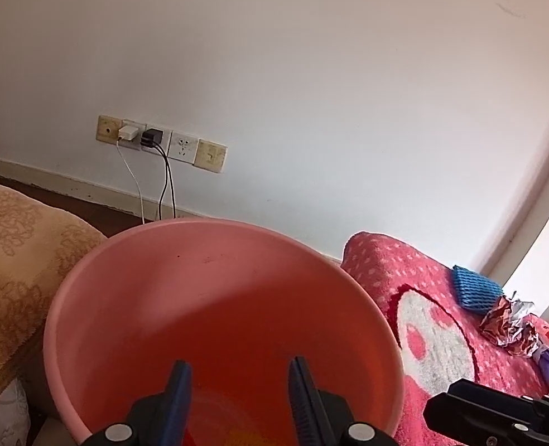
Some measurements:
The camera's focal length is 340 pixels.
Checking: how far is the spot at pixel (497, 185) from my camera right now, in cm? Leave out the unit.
91.4
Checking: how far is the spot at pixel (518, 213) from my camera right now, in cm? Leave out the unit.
93.8
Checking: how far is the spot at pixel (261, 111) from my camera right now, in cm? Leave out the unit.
92.5
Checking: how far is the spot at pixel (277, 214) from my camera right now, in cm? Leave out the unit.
106.9
